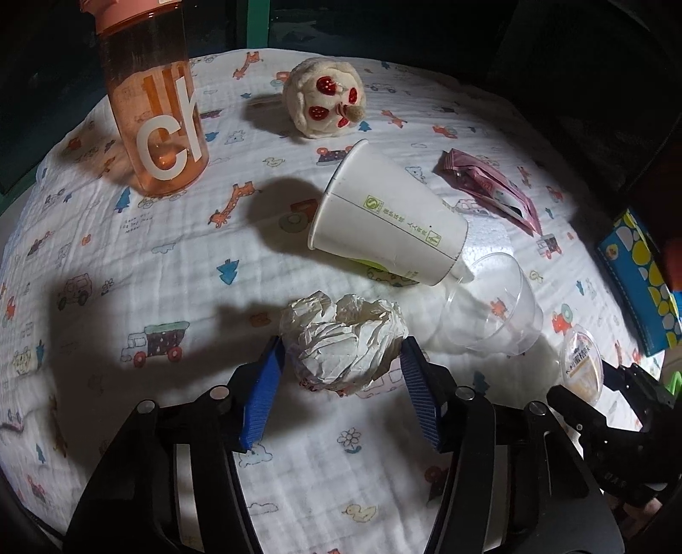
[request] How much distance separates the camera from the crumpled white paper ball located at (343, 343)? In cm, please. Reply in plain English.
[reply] From where the picture was taken, the crumpled white paper ball located at (343, 343) is about 10.0 cm away.
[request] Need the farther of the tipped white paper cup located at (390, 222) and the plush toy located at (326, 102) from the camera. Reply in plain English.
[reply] Depth comparison of the tipped white paper cup located at (390, 222) and the plush toy located at (326, 102): the farther is the plush toy.
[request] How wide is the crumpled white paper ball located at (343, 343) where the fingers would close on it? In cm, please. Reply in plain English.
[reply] The width across the crumpled white paper ball located at (343, 343) works out to 5.4 cm.
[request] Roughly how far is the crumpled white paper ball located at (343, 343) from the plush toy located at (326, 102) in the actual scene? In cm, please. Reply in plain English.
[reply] The actual distance between the crumpled white paper ball located at (343, 343) and the plush toy located at (326, 102) is close to 21.0 cm.
